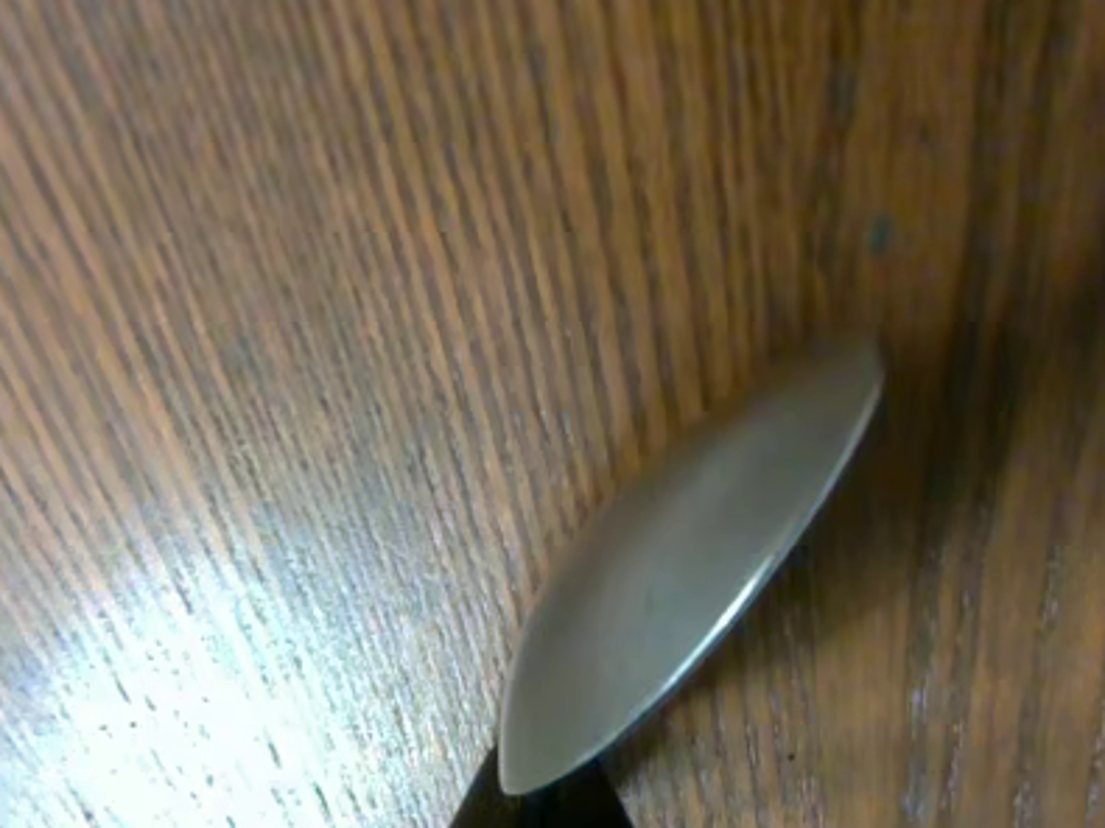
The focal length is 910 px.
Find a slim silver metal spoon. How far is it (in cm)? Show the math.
Location: (675, 555)
Edge pixels: (499, 759), (864, 343)
Size in the image = sqrt((864 - 499)^2 + (759 - 343)^2) = 553 px
Real size: about 4.9 cm
Depth = focal length * real size / size in the image = 910 * 4.9 / 553 = 8.1 cm
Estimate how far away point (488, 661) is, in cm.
8.9
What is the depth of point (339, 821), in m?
0.10
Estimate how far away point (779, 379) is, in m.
0.07
